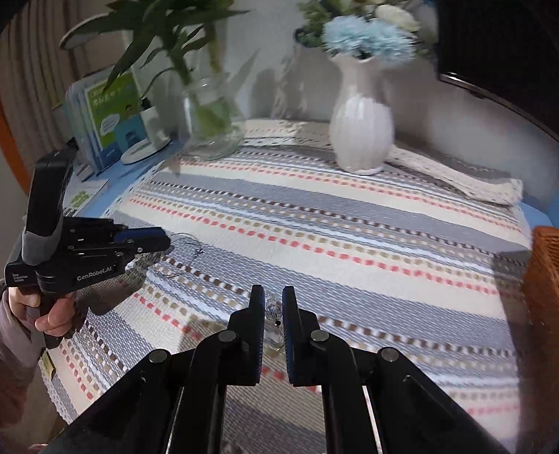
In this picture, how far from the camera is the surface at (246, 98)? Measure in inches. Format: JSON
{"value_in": 16.9}
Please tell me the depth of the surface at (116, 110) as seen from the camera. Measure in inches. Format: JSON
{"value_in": 17.9}
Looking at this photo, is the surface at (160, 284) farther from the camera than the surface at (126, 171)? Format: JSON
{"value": false}
